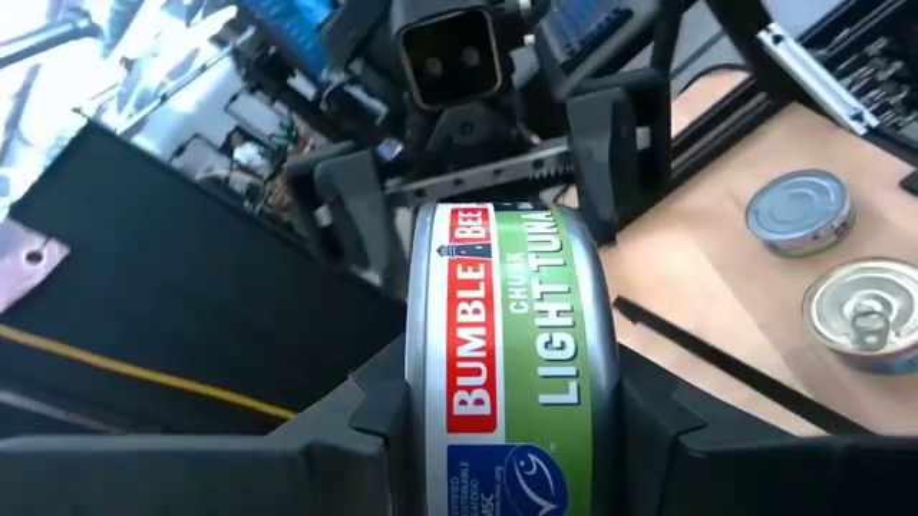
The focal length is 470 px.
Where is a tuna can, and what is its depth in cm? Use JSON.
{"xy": [801, 208], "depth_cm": 44.8}
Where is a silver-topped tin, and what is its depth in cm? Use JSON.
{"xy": [862, 298], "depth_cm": 36.3}
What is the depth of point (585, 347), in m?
0.080
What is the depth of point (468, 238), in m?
0.097
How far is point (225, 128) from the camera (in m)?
3.651
